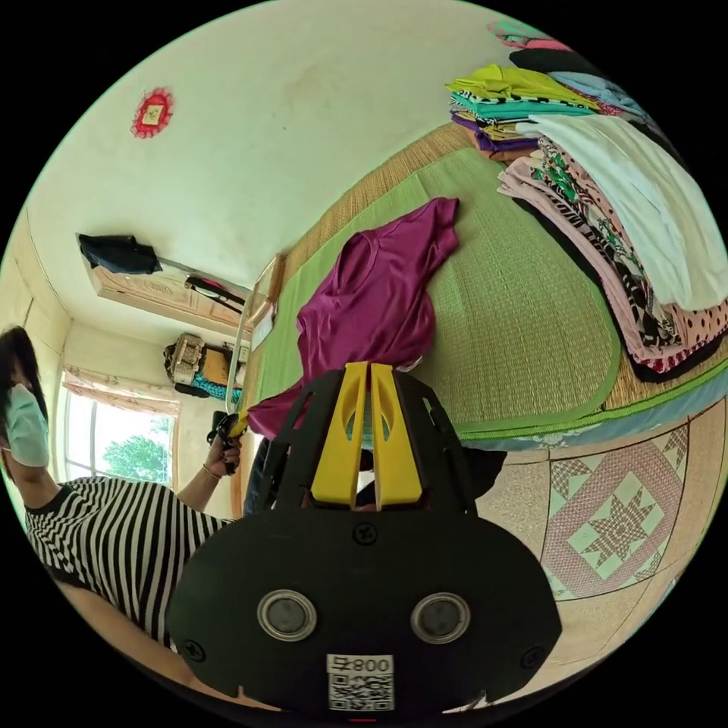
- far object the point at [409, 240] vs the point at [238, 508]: the point at [238, 508]
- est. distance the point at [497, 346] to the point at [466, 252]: 17.1 cm
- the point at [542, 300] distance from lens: 20.4 cm
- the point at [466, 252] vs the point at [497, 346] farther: the point at [466, 252]
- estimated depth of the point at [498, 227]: 25.8 cm
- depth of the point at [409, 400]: 9.1 cm
